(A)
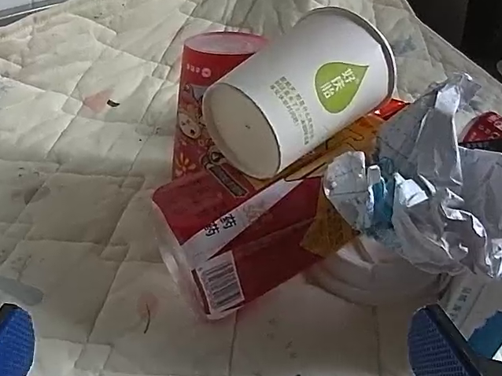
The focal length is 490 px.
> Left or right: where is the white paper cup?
Right.
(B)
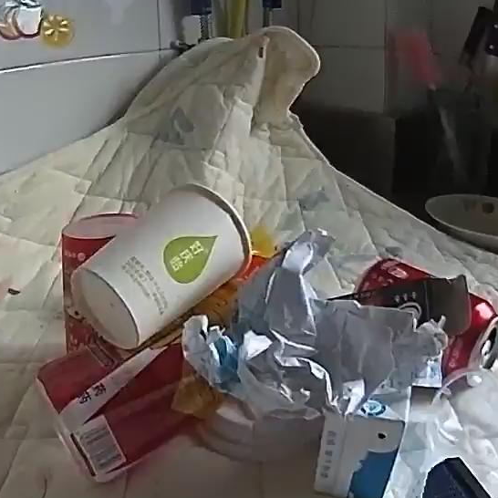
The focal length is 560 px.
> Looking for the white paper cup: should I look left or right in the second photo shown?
Left.
